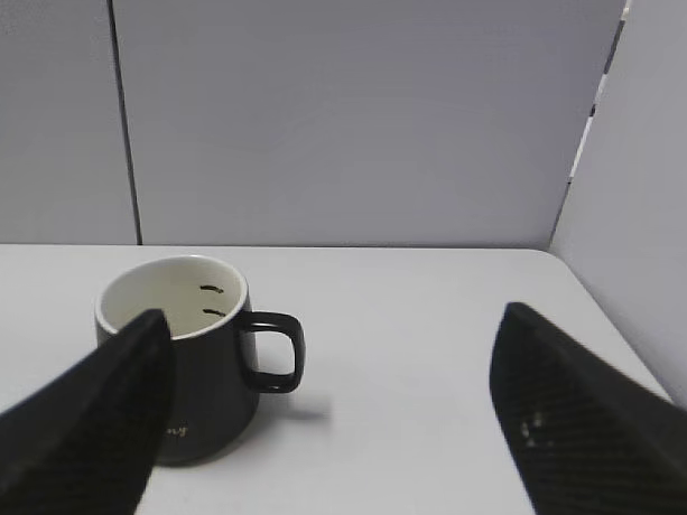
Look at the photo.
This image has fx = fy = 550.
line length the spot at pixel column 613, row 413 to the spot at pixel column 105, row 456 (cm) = 7.7
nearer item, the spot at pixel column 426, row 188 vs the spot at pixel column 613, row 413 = spot at pixel column 613, row 413
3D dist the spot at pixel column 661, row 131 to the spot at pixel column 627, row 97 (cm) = 4.9
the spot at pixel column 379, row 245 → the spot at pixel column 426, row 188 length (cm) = 7.3
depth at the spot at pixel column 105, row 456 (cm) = 8.9
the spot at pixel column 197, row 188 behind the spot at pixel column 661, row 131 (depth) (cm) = 7.7
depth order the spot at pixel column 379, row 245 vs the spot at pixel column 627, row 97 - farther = spot at pixel column 379, row 245
